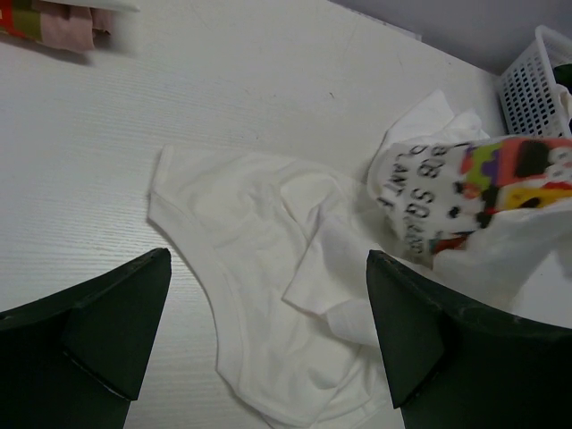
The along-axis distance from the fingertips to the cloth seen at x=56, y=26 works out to 9.3 in.
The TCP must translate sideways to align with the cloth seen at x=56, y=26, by 7.5 in left.
